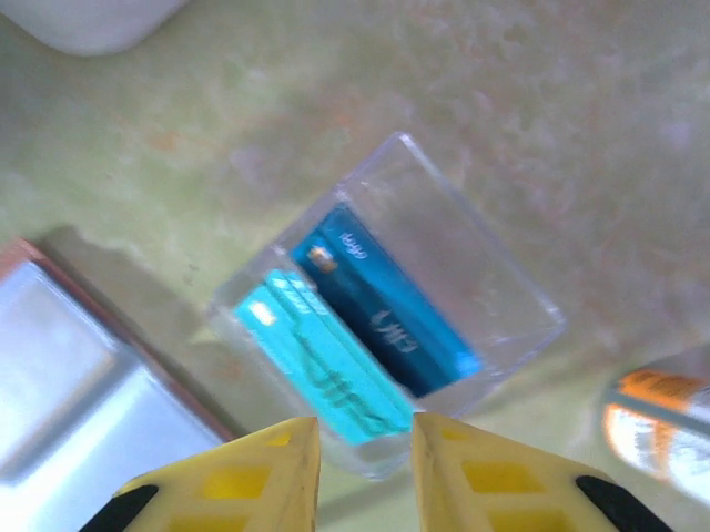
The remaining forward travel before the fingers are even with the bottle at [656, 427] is 79 millimeters.
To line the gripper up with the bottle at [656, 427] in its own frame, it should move 136 millimeters right and 78 millimeters down.
